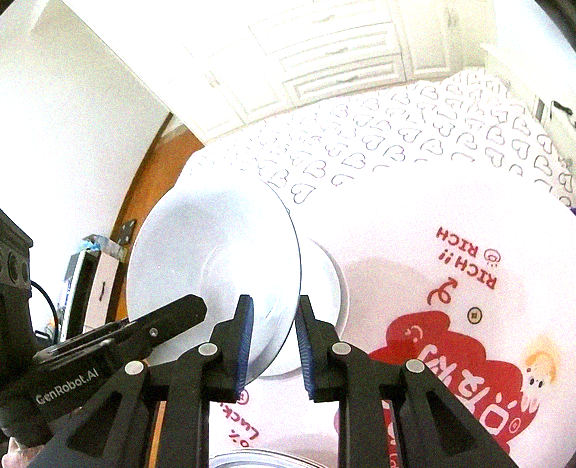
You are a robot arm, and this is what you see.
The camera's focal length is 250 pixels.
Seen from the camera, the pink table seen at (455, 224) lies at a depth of 21.7 centimeters.
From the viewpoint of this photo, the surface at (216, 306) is 15.5 centimeters away.
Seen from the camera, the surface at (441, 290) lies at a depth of 19.7 centimeters.
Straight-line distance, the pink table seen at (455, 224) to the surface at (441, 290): 7.4 centimeters.
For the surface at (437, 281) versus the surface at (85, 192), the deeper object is the surface at (85, 192).
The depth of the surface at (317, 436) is 17.1 centimeters.
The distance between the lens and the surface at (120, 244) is 177.2 centimeters.
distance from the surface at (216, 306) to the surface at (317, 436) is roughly 16.2 centimeters
